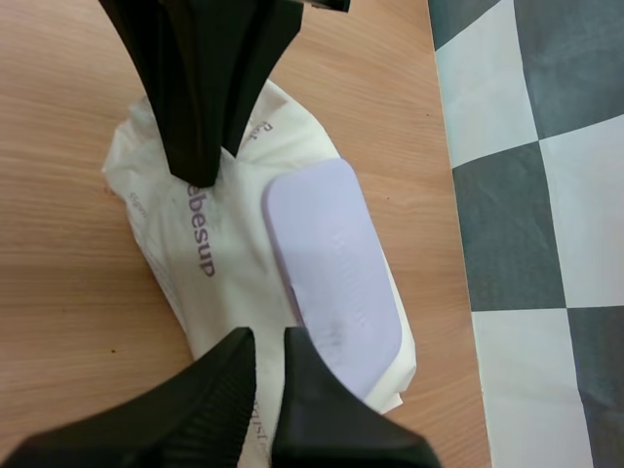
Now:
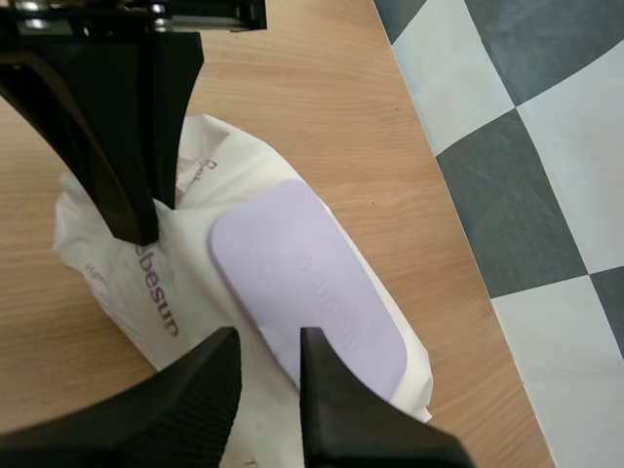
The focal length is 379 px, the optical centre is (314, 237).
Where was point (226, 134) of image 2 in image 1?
[284, 101]
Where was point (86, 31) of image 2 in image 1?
out of view
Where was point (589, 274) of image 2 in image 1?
[567, 308]
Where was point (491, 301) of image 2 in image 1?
[472, 314]
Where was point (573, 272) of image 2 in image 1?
[553, 303]
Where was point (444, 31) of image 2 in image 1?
[489, 51]
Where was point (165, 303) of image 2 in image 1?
[207, 245]
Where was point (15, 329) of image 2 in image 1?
[48, 238]
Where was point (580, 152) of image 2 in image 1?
[587, 196]
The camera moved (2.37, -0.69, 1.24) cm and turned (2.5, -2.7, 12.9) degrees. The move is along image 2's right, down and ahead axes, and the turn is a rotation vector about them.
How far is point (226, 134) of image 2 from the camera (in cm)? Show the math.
Same point in image 1: (284, 101)
Lens distortion: small
Without the rotation = (284, 101) rotated by (-2.5, 2.7, -12.9) degrees = (275, 128)
Parallax in x = 275 - 226 = 49 px
Pixels from centre = 275 - 314 = -39 px
Depth = (focal length * move right - pixels from centre * move ahead) / parallax = (379 * 2.37 - (-39) * 1.24) / 49 = (898.23 - (-48.36)) / 49 = 946.59 / 49 = 19.3 cm
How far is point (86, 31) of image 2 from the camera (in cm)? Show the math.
Same point in image 1: out of view, so can't triangulate
Depth: about 10.0 cm
